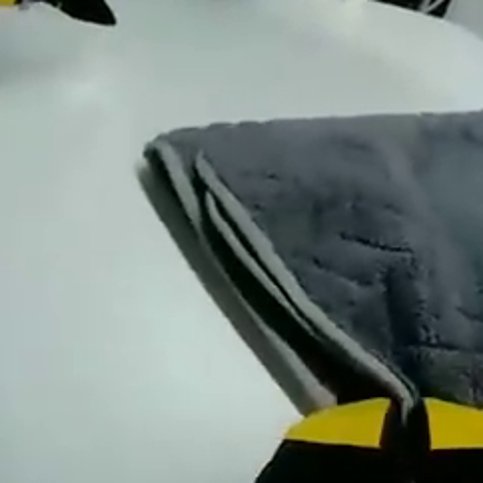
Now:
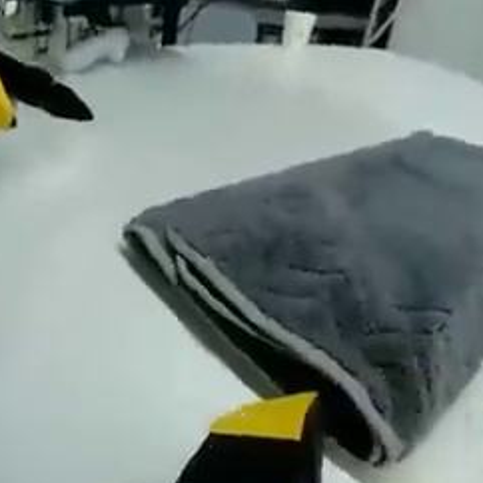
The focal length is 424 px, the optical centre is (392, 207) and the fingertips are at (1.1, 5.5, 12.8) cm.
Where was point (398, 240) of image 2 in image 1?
[464, 225]
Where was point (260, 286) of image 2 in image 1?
[304, 254]
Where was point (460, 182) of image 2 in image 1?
out of view
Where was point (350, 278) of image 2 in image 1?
[417, 262]
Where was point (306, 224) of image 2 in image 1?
[367, 183]
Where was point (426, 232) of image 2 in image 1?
out of view
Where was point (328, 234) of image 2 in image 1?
[393, 199]
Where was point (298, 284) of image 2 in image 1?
[353, 259]
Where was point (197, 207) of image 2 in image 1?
[238, 138]
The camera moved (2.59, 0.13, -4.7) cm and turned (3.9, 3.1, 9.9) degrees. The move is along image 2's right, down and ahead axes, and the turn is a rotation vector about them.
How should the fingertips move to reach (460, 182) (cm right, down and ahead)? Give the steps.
Match in image 1: out of view, so can't triangulate
Depth by eye: about 34.9 cm
Right of the camera = (x - centre x) * depth / focal length = (460 - 392) * 34.9 / 424 = 5.6 cm
Down from the camera = (y - centre y) * depth / focal length = (182 - 207) * 34.9 / 424 = -2.1 cm
From the fingertips = (right, down, depth) - fingertips = (5.6, -2.1, 34.9) - (1.1, 5.5, 12.8) = (4.5, -7.6, 22.1) cm
Is that point where the fingertips would close? no
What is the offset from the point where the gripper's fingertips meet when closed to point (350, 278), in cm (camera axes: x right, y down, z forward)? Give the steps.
Match in image 1: (417, 262)
Lens distortion: small
With the camera's turn undone = (417, 262) rotated by (-3.9, -3.1, -9.9) degrees = (406, 288)
Disparity in x = 406 - 350 = 56 px
Pixels from centre = 406 - 392 = 14 px
Depth = (focal length * move right - pixels from centre * move ahead) / disparity = (424 * 2.59 - 14 * (-4.7)) / 56 = (1098.16 - (-65.8)) / 56 = 1163.96 / 56 = 20.8 cm
Right of the camera = (x - centre x) * depth / focal length = (350 - 392) * 20.8 / 424 = -2.1 cm
Down from the camera = (y - centre y) * depth / focal length = (278 - 207) * 20.8 / 424 = 3.5 cm
From the fingertips = (right, down, depth) - fingertips = (-2.1, 3.5, 20.8) - (1.1, 5.5, 12.8) = (-3.2, -2.0, 8.0) cm
Is that point where the fingertips would close? no
